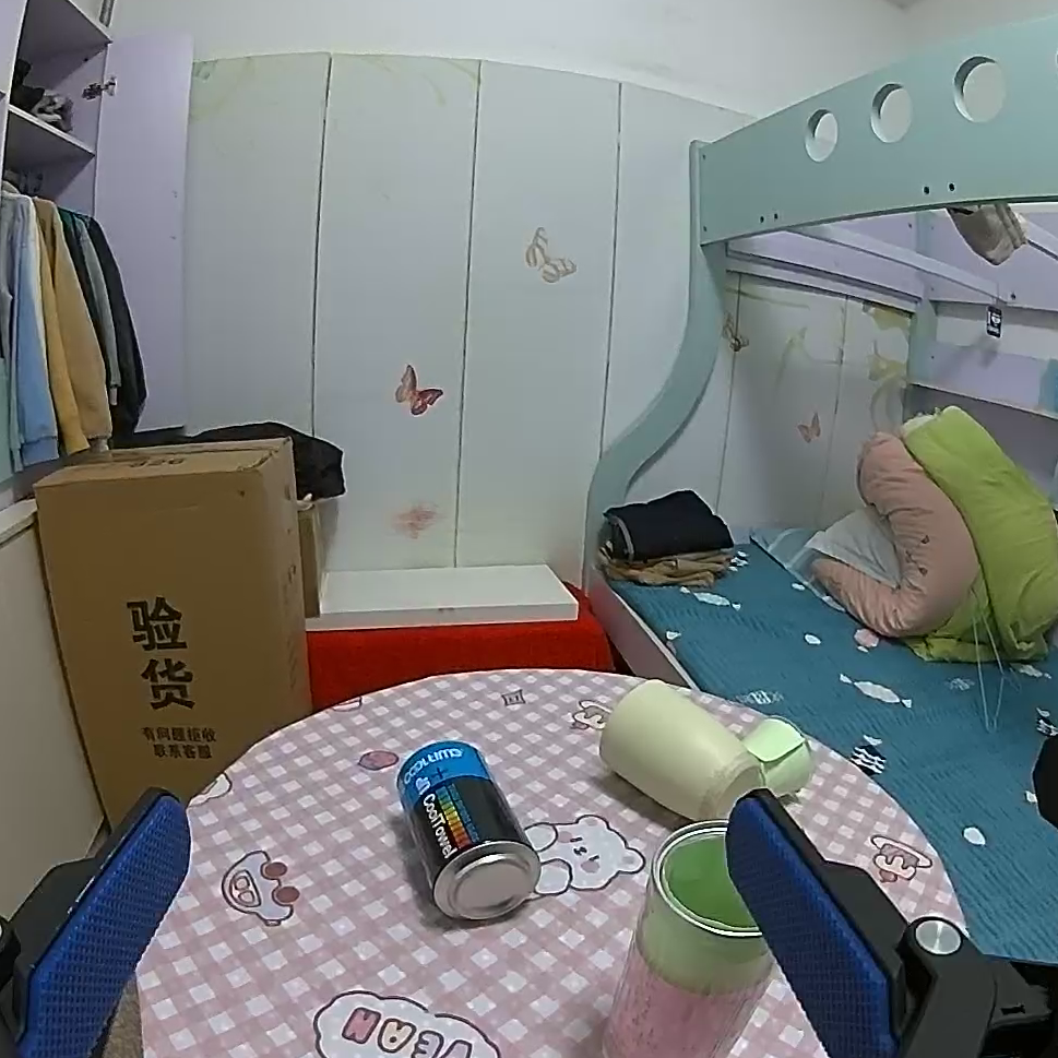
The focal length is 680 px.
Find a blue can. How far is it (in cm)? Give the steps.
Position in the image: (462, 830)
Edges: (420, 856), (508, 805)
Apparent size = √((508 − 420)² + (856 − 805)²) = 102 px
Physical size ≈ 6.0 cm
Depth = focal length × physical size ÷ apparent size = 680 × 6.0 ÷ 102 = 40.0 cm
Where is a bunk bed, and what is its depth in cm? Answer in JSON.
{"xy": [890, 662], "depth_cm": 128.4}
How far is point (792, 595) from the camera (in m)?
1.63
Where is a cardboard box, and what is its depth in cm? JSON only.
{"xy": [175, 608], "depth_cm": 111.8}
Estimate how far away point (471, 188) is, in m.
1.52
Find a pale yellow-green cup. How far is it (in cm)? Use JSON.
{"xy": [677, 768], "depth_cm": 44.1}
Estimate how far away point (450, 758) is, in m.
0.43
